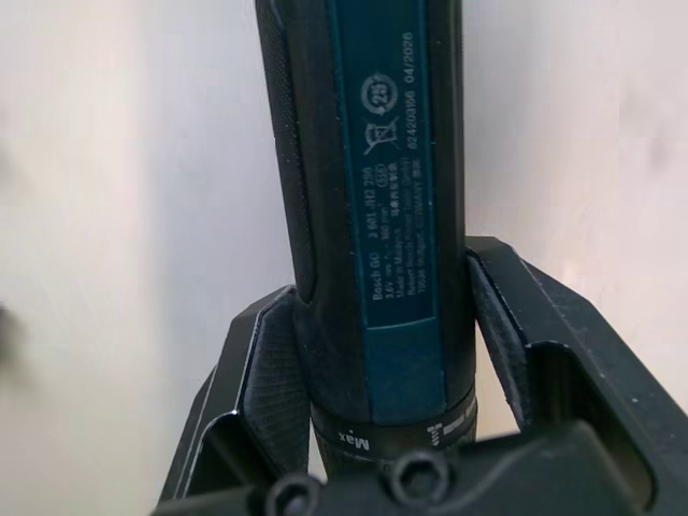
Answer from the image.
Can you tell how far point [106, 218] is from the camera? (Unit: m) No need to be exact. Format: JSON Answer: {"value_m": 0.14}
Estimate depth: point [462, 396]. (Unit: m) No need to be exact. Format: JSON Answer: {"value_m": 0.08}
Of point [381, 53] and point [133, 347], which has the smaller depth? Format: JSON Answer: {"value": "point [381, 53]"}
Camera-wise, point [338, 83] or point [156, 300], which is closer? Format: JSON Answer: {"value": "point [338, 83]"}
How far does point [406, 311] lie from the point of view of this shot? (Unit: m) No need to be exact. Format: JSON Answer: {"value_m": 0.07}
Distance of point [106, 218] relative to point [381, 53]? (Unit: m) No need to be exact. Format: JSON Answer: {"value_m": 0.12}
